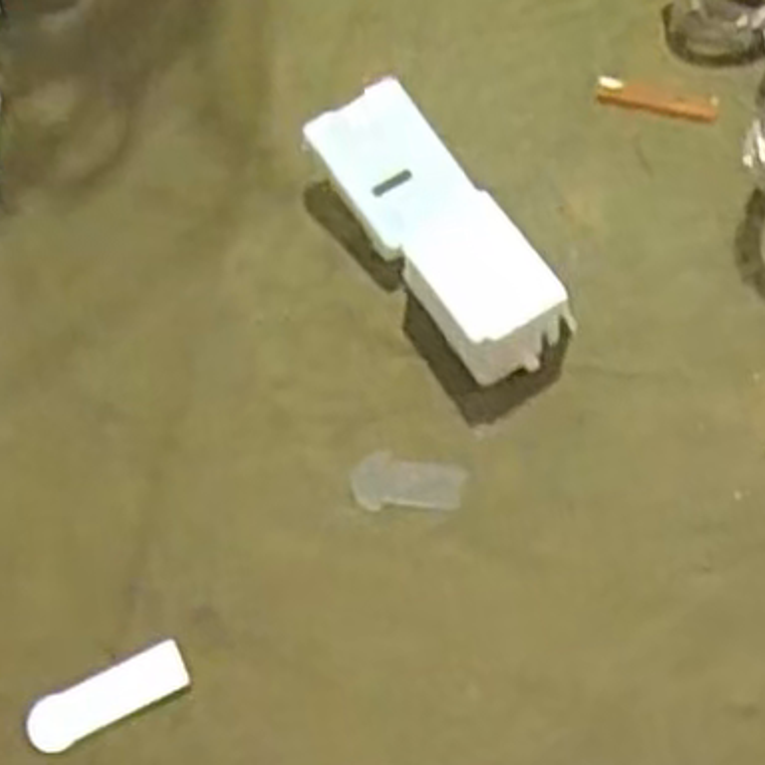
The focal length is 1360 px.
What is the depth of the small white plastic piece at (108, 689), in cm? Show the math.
Edges: (26, 737), (183, 658)
True span: about 2.5 cm
Span in pixels = sqrt((183 - 26)^2 + (737 - 658)^2) = 176 px
Depth = focal length * true span / span in pixels = 1360 * 2.5 / 176 = 19.3 cm
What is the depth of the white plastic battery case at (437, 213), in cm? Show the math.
Edges: (337, 107), (537, 369)
True span: about 5.4 cm
Span in pixels = sqrt((537 - 337)^2 + (369 - 107)^2) = 330 px
Depth = focal length * true span / span in pixels = 1360 * 5.4 / 330 = 22.3 cm
